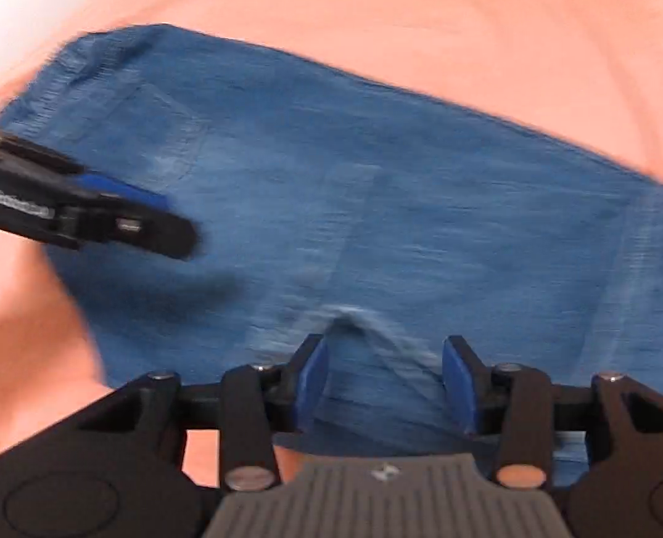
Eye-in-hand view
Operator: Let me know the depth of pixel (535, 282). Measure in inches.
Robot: Maybe 8.5 inches.
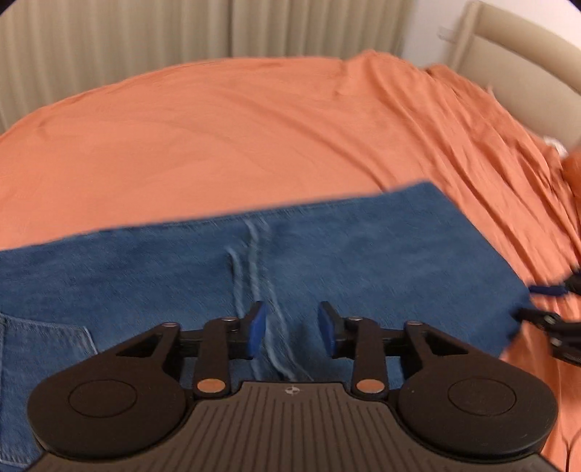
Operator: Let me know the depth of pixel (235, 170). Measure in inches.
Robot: Maybe 12.9 inches.
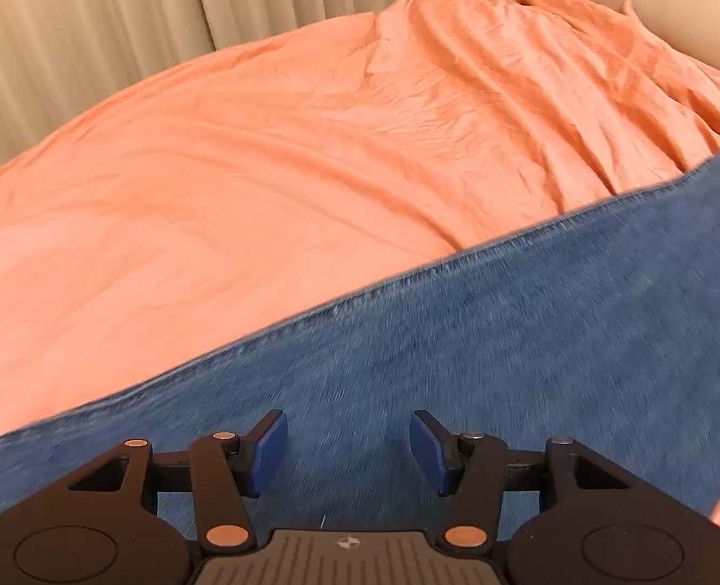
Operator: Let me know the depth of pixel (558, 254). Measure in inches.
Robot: Maybe 9.5 inches.
